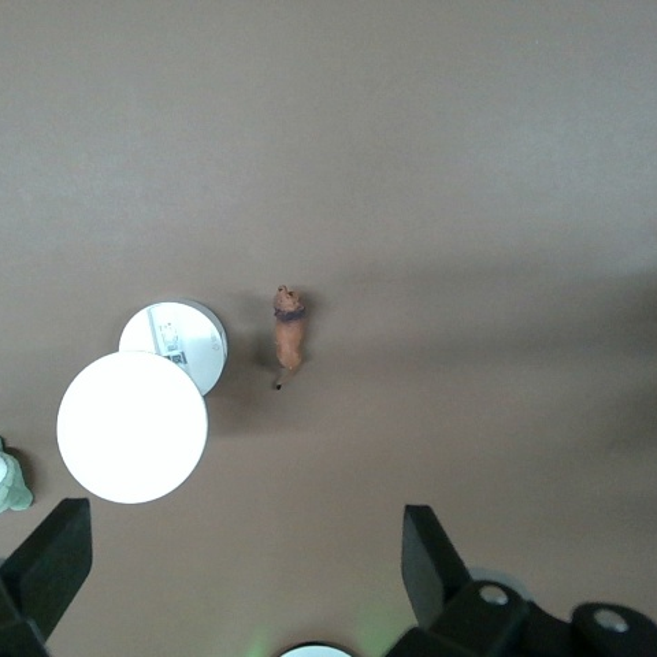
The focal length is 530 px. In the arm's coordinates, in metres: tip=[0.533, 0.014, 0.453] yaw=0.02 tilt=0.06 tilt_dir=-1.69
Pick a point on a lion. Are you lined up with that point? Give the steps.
Lion: at (288, 336)
Spot straight below the gripper: (275, 331)
Error right in the picture ≈ 0.015 m
Error up in the picture ≈ 0.004 m
Picture right, in the arm's axes = (cos(yaw), sin(yaw)) = (cos(0.02), sin(0.02)) = (1.000, 0.020)
Picture up, in the arm's axes = (-sin(yaw), cos(yaw)) = (-0.020, 1.000)
Move = error right × picture right + error up × picture up = 0.015 × (1.000, 0.020) + 0.004 × (-0.020, 1.000) = (0.015, 0.004) m
New position = tip + move = (0.533, 0.014) + (0.015, 0.004) = (0.548, 0.018) m
Length of the move = √(0.015² + 0.004²) = 0.016 m
Lined up (within 0.02 m)? 0.016 < 0.02, so yes
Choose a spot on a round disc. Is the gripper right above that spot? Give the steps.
Round disc: at (133, 426)
Spot straight below the gripper: (275, 331)
Error right in the picture ≈ -0.107 m
Error up in the picture ≈ -0.042 m
Picture right, in the arm's axes = (cos(yaw), sin(yaw)) = (cos(0.02), sin(0.02)) = (1.000, 0.020)
Picture up, in the arm's axes = (-sin(yaw), cos(yaw)) = (-0.020, 1.000)
Move = error right × picture right + error up × picture up = -0.107 × (1.000, 0.020) + (-0.042) × (-0.020, 1.000) = (-0.106, -0.044) m
New position = tip + move = (0.533, 0.014) + (-0.106, -0.044) = (0.427, -0.030) m
Length of the move = √((-0.106)² + (-0.044)²) = 0.115 m
Lined up (within 0.02 m)? 0.115 ≥ 0.02, so no
